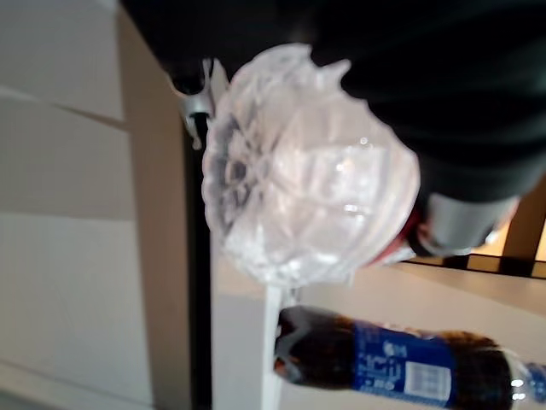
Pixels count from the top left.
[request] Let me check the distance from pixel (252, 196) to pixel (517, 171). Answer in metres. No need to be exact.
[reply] 0.07 metres
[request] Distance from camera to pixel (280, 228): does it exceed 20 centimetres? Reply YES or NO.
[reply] NO
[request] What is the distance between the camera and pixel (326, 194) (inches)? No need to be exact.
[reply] 3 inches
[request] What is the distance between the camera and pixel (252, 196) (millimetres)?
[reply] 87 millimetres
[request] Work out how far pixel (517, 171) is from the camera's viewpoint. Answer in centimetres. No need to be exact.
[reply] 6 centimetres
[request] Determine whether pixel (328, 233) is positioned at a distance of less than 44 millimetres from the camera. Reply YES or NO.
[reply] NO
